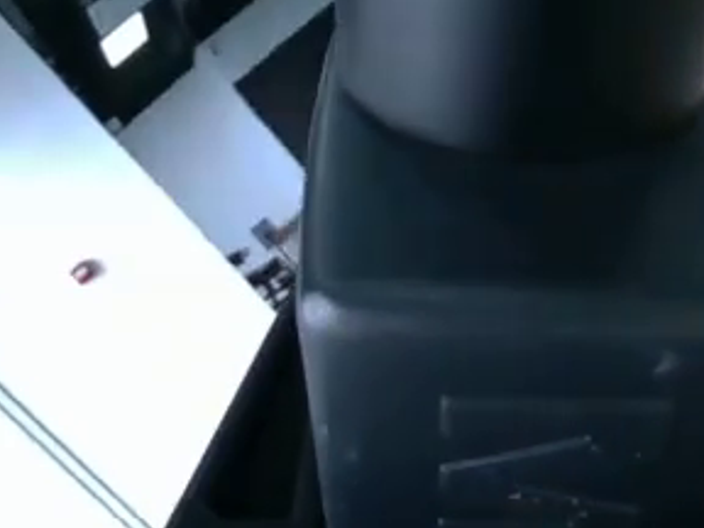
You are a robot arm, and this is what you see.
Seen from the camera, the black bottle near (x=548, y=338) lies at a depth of 0.05 meters.
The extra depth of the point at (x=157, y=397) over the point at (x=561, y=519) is 3.29 meters.
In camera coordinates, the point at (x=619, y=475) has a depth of 0.06 meters.
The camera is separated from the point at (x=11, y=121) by 3.23 meters.
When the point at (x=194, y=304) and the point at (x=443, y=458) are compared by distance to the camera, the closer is the point at (x=443, y=458).
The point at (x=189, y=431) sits 3.38 meters from the camera.
